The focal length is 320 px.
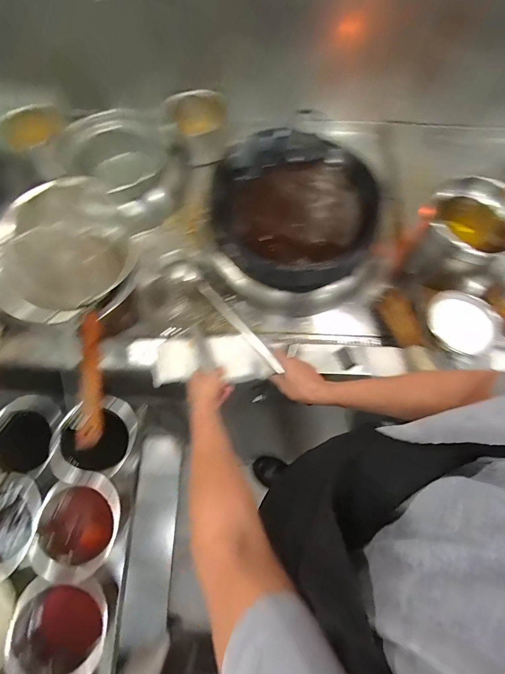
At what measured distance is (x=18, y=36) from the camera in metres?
1.531

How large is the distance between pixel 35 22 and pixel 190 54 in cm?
87.2

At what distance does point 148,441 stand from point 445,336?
1121mm

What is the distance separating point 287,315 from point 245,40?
869 mm

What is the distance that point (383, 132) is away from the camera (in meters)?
1.165

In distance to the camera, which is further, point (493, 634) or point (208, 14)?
point (208, 14)

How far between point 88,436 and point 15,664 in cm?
37.2

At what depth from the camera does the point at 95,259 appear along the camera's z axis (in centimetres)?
80.9

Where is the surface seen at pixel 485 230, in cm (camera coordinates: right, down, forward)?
(58.9, -26.9, 79.7)

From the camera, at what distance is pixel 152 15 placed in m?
1.139

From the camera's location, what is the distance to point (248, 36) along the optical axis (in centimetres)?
95.5

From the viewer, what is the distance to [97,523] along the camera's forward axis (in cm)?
63.0

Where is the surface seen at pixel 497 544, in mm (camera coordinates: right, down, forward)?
(132, 112, 170)

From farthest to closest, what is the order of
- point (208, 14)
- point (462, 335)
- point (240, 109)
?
point (240, 109)
point (208, 14)
point (462, 335)

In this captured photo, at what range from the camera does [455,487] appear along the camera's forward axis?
0.219 meters

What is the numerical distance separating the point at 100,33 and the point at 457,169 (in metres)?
1.575

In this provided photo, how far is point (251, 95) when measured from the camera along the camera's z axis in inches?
48.35

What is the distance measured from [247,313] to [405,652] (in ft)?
2.590

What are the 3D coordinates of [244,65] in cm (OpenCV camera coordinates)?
(-2.9, -94.5, 109.9)

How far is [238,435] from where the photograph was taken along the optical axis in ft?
5.099

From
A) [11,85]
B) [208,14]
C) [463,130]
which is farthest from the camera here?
[11,85]

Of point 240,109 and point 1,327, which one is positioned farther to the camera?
point 240,109

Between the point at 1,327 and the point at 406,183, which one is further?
the point at 406,183
